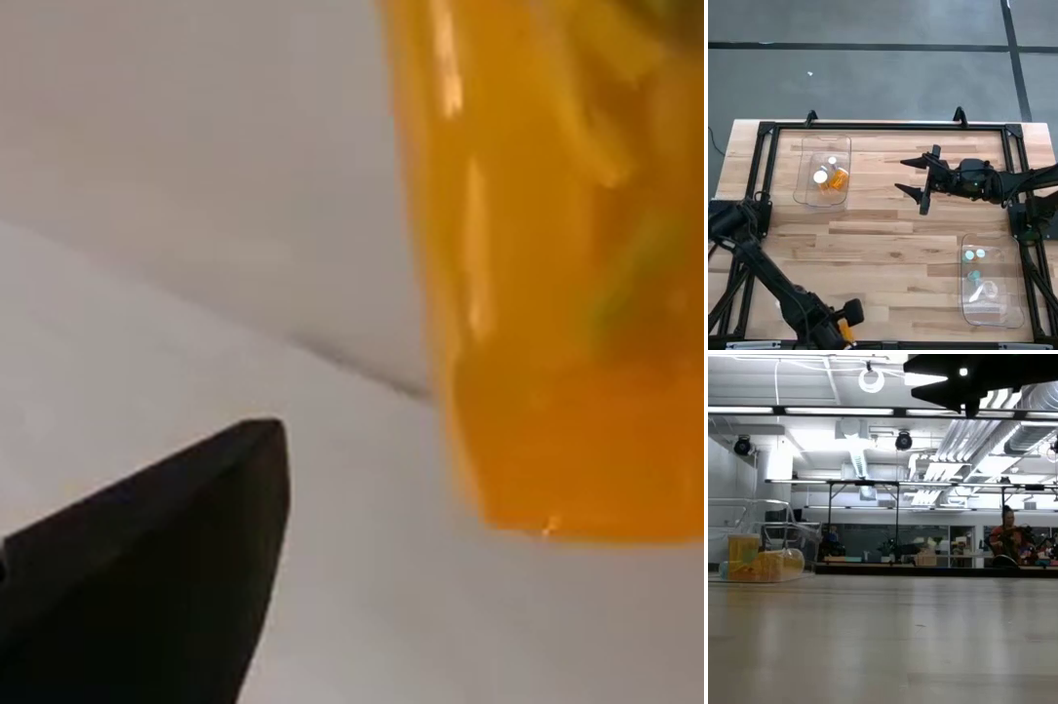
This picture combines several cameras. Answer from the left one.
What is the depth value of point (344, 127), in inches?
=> 5.2 in.
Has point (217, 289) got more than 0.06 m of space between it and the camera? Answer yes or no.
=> Yes.
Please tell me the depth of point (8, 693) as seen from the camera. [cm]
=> 6.6 cm.
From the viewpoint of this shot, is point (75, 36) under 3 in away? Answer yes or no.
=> No.
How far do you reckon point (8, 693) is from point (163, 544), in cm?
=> 1.8 cm.
